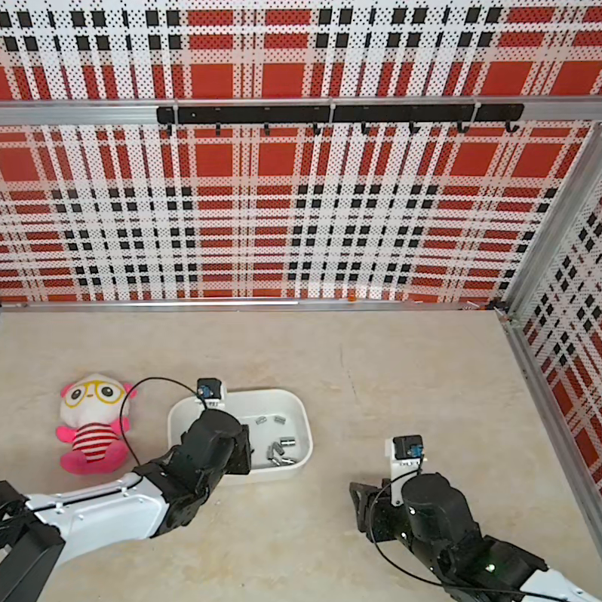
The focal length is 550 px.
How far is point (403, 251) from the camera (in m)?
1.194
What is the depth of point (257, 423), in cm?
103.8
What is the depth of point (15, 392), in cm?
109.3
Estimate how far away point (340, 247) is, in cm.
119.3
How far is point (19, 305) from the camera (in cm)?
127.5
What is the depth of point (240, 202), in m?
1.096
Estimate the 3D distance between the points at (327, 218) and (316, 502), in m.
0.567
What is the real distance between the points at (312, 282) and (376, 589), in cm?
68.2
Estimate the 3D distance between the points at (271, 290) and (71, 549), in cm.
87.8
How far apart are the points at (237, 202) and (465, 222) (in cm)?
46.7
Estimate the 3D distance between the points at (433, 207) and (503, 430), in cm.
45.5
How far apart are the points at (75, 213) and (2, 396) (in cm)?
39.0
